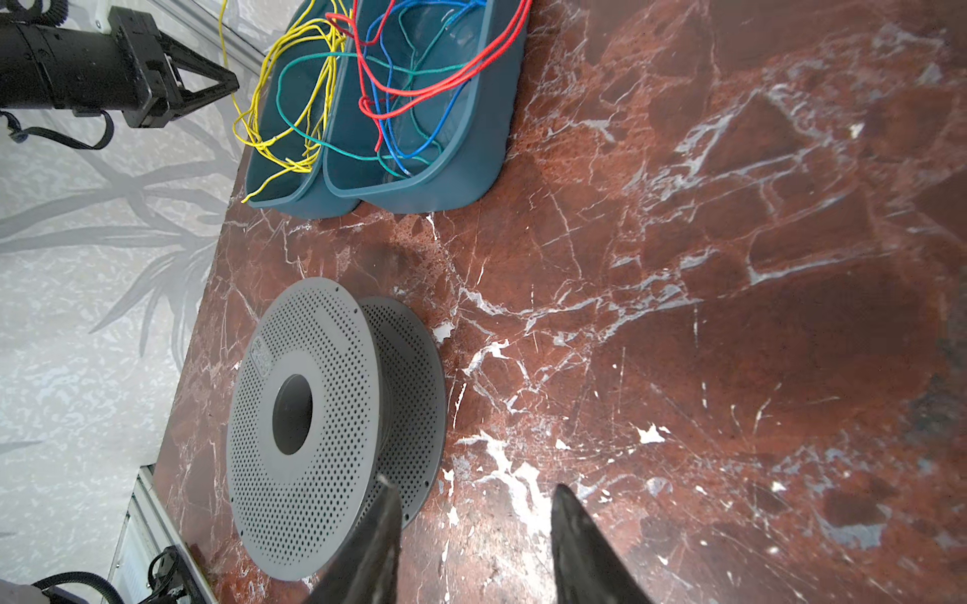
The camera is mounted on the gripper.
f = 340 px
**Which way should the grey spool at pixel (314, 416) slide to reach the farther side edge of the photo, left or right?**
Right

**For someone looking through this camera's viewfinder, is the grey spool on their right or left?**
Left

